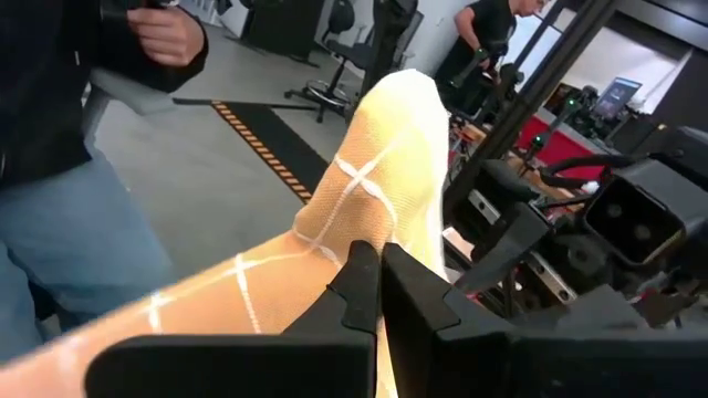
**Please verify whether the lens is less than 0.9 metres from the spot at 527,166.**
no

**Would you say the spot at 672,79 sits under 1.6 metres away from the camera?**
no

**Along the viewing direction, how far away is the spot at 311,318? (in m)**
I'd say 0.06 metres.

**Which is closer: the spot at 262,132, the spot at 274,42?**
The spot at 262,132.

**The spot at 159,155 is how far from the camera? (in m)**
Around 1.76 metres.

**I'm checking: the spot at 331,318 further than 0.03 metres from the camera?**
yes

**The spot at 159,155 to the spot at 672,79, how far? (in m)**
Straight line: 4.16 metres.

